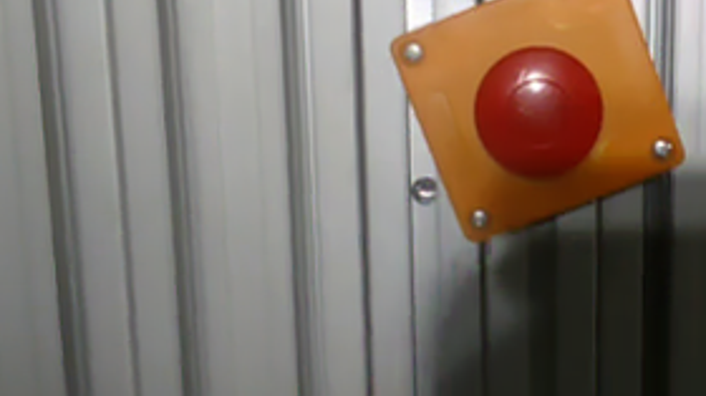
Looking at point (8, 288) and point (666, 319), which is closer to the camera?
point (666, 319)

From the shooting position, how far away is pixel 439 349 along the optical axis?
0.446 meters

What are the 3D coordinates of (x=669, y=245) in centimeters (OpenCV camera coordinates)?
(12.1, 1.8, 42.7)

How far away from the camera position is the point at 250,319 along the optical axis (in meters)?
0.454

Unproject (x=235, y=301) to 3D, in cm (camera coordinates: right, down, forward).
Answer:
(-4.5, 4.0, 45.4)

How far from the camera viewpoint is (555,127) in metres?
0.344

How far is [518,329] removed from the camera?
441mm

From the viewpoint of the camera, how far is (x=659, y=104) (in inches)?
14.13

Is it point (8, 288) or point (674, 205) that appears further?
point (8, 288)

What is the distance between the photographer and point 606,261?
43.2cm

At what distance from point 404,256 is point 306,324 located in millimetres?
47

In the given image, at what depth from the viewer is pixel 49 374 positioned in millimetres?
469

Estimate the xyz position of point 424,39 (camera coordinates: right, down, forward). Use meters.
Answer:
(0.023, -0.051, 0.370)

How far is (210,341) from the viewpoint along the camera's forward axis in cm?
45.8

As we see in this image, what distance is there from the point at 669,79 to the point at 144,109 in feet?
0.647

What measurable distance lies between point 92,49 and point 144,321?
0.346 feet

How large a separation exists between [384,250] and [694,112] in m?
0.130

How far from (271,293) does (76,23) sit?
0.402ft

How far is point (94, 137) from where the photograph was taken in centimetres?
44.9

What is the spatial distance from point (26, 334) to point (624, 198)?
23.7 cm
